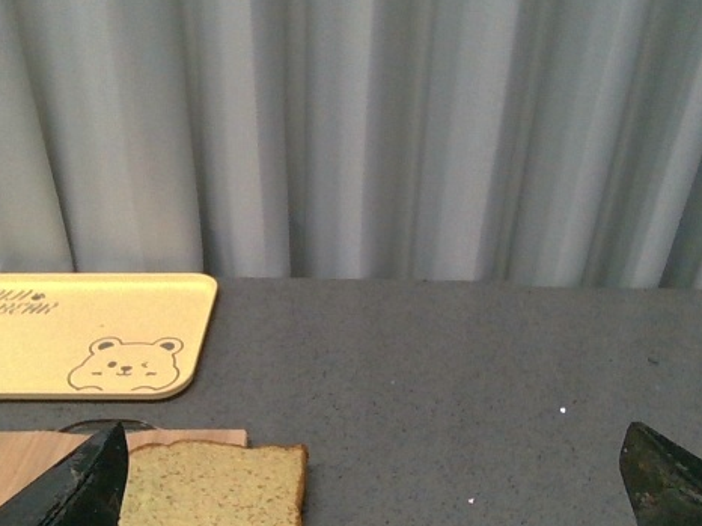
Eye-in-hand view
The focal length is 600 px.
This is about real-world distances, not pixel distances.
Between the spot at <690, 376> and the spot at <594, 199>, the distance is 22.8 cm.
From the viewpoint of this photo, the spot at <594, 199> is 72.2 cm away.
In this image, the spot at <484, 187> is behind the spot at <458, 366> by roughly 12.0 cm.
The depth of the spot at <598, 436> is 51.1 cm.
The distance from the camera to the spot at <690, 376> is 59.4 cm.
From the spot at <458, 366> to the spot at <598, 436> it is 14.0 cm.
